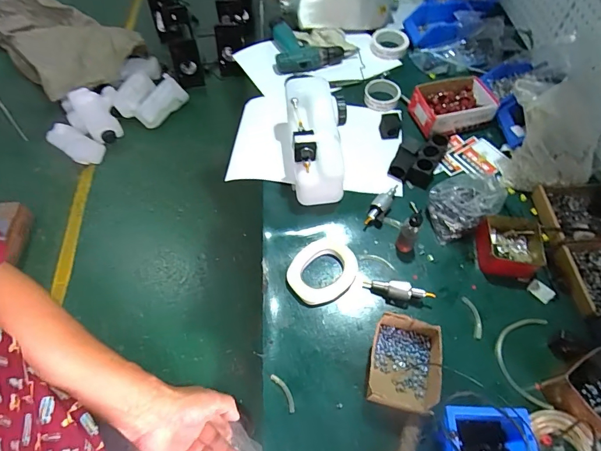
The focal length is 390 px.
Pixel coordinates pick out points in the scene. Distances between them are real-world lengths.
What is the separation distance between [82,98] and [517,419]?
6.301 ft

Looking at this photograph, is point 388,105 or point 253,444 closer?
point 388,105

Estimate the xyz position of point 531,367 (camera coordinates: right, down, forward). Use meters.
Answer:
(0.392, 0.241, 0.658)

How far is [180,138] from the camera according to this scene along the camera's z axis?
1.836 metres

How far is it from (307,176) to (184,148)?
1.187 metres

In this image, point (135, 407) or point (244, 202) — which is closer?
point (135, 407)

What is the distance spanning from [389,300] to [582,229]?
40.2 cm

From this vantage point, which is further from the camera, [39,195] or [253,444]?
[39,195]

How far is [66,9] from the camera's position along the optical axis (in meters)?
2.100

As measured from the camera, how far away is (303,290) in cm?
71.6

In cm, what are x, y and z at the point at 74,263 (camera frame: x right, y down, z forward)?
(-89.5, 15.1, 153.7)

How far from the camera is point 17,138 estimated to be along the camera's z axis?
172.0cm

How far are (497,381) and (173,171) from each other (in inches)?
58.46

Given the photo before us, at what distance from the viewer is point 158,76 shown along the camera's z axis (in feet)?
6.581

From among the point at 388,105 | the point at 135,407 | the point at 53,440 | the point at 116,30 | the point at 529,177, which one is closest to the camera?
the point at 53,440

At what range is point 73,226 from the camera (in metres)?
1.585

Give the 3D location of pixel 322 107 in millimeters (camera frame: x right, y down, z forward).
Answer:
(45, -240, 793)

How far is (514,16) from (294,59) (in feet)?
3.043

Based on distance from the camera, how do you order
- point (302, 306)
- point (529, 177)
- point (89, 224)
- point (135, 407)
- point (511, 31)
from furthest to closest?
1. point (89, 224)
2. point (511, 31)
3. point (529, 177)
4. point (302, 306)
5. point (135, 407)

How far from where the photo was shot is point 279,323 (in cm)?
68.8

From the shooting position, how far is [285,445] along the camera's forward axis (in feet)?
1.940

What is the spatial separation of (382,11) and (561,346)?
3.184 feet

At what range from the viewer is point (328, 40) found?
1.130 m
